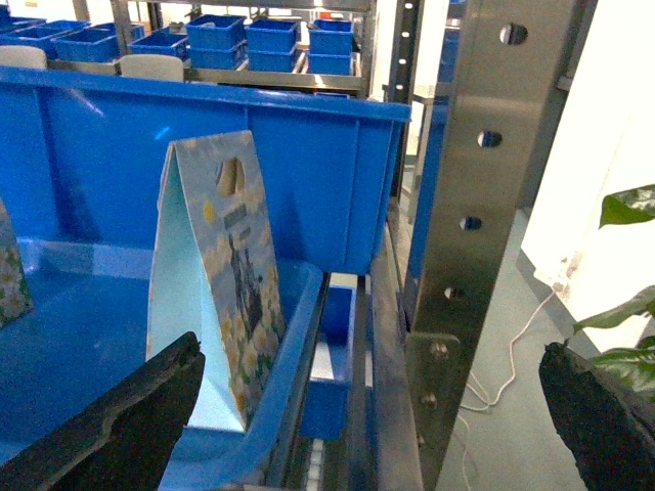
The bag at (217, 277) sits 21.0cm from the camera.
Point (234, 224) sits 24.2cm from the camera.
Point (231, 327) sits 21.9cm from the camera.
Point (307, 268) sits 38.7cm from the camera.
